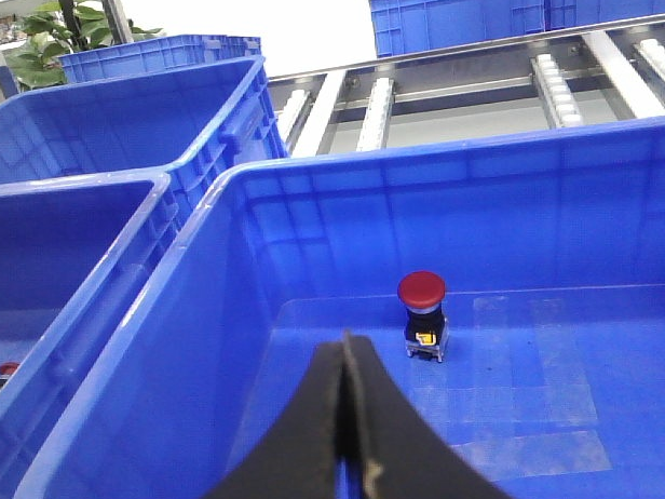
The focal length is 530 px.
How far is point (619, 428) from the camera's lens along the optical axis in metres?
0.391

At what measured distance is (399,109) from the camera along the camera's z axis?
1087mm

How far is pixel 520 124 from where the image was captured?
93.2 cm

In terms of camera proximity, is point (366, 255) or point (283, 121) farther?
point (283, 121)

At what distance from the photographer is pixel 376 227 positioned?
0.484 metres

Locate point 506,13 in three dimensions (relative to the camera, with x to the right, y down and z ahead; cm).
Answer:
(43.4, -58.8, 131.8)

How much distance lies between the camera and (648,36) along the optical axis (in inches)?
37.51

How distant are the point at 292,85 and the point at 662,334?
861mm

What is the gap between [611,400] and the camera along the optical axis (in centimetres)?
40.8

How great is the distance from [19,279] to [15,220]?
0.297ft

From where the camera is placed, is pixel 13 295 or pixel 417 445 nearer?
pixel 417 445

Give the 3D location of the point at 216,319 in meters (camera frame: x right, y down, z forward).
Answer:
(-0.092, 0.055, 0.423)

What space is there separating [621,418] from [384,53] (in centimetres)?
121.0

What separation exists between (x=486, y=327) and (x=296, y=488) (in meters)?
0.445

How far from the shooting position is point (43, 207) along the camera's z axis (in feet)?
1.753

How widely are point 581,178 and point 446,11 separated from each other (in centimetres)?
107.1

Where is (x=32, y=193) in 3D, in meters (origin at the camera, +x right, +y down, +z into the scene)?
(-0.293, -0.055, 0.524)

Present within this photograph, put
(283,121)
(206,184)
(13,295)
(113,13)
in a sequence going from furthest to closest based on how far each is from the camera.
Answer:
1. (113,13)
2. (283,121)
3. (13,295)
4. (206,184)

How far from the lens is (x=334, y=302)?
54.5 centimetres

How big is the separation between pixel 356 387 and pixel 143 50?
1.625 m

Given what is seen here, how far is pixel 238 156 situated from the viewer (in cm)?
62.1

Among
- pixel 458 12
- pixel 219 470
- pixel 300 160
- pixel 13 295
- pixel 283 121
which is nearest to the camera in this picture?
pixel 219 470

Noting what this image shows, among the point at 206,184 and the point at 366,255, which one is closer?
the point at 366,255
